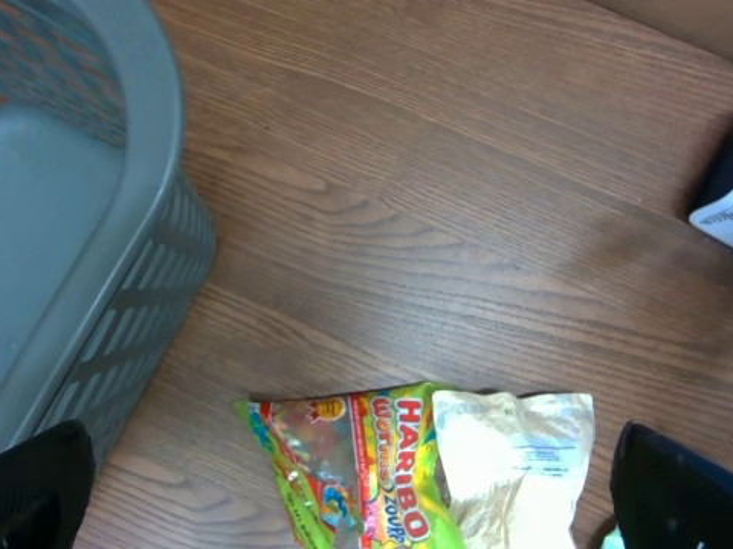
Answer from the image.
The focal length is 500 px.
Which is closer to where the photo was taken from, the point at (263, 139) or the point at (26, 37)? the point at (26, 37)
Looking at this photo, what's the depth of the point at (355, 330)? ~0.434 m
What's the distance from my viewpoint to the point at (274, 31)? ~0.448 m
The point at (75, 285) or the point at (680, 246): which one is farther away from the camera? the point at (680, 246)
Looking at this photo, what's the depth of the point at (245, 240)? ~0.434 m
